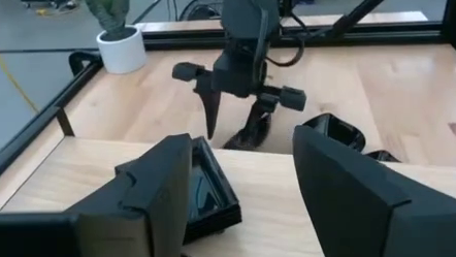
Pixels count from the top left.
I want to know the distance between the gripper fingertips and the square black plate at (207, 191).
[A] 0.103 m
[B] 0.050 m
A
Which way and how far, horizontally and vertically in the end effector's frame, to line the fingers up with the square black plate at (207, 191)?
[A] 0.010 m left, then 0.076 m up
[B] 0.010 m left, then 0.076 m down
B
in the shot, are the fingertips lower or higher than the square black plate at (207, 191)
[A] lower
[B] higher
B
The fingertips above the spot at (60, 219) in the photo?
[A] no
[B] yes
B
